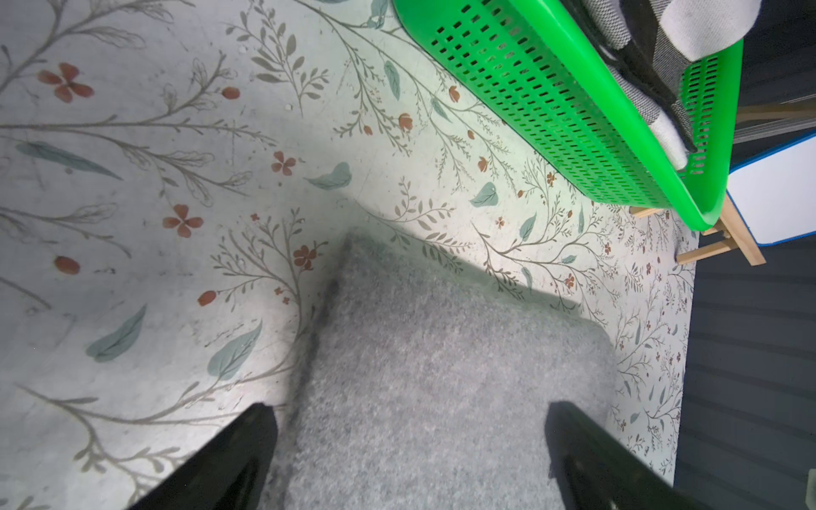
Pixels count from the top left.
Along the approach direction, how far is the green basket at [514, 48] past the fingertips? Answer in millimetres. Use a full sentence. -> Looking down the gripper's axis, the fingertips are behind the green basket at [514, 48] by 131 millimetres.
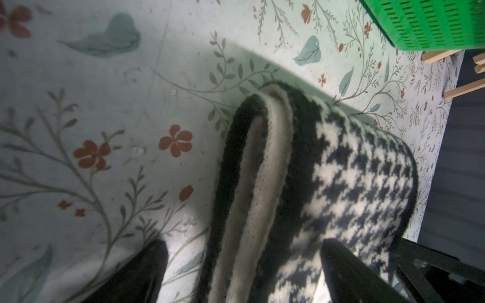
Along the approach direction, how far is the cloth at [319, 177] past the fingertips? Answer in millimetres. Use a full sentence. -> Looking down the gripper's axis, the fingertips are behind the cloth at [319, 177] by 7 millimetres.
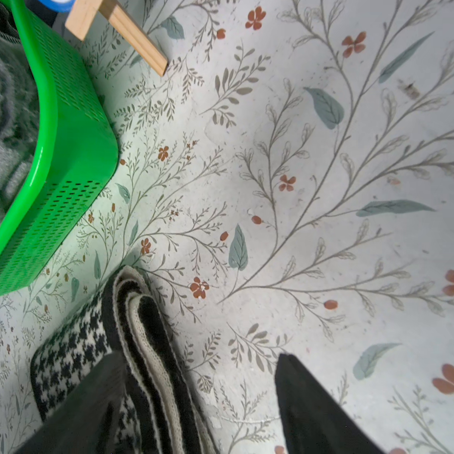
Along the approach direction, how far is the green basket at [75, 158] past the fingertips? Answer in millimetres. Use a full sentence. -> Looking down the gripper's axis, the fingertips are behind the green basket at [75, 158] by 178 millimetres.
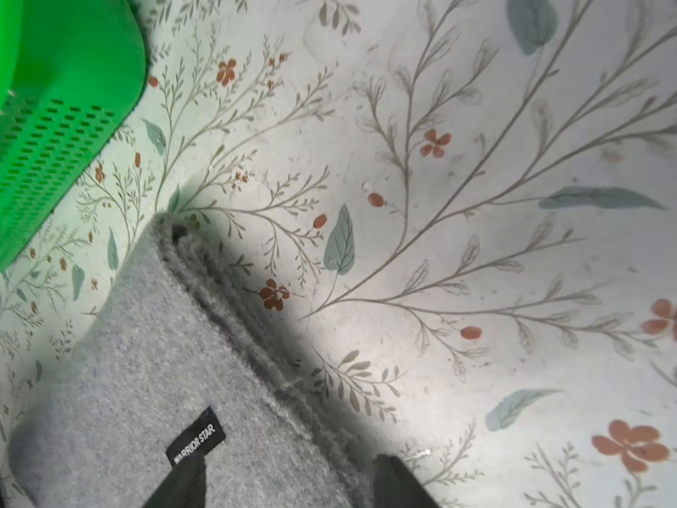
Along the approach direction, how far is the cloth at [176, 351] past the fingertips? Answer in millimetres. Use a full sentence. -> Looking down the gripper's axis, the fingertips are behind the cloth at [176, 351] by 83 millimetres.
